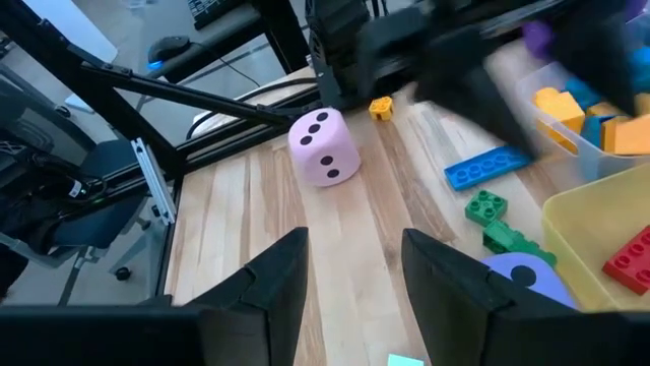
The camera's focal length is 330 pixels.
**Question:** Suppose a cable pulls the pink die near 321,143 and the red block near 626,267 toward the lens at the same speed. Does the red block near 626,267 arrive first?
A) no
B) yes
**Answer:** B

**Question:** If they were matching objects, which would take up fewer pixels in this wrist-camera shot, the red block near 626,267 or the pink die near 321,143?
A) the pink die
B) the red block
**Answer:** A

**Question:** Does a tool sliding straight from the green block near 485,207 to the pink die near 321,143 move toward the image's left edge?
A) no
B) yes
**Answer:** B

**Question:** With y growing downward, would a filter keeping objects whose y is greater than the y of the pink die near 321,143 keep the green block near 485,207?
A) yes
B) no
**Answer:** A

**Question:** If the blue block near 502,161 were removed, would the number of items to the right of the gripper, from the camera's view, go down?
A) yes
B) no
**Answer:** A

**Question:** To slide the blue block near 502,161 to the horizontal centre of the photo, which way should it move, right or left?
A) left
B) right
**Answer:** A

